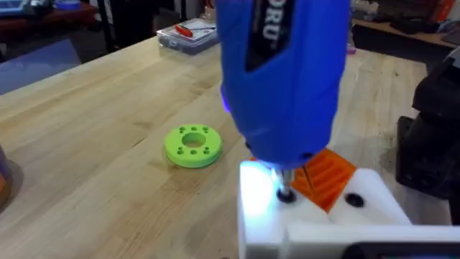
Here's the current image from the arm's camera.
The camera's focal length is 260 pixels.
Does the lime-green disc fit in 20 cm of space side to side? yes
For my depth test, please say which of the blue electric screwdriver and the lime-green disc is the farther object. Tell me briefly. The lime-green disc.
